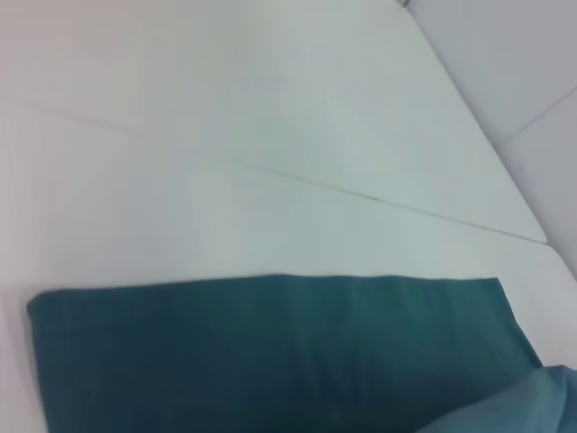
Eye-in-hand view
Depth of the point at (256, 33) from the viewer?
616mm.
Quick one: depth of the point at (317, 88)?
638mm.
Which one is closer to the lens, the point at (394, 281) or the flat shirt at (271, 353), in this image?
The flat shirt at (271, 353).
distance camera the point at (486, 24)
1019mm.
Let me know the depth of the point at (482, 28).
1026mm.
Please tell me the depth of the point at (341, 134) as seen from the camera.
607mm.
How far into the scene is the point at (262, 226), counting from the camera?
421mm.
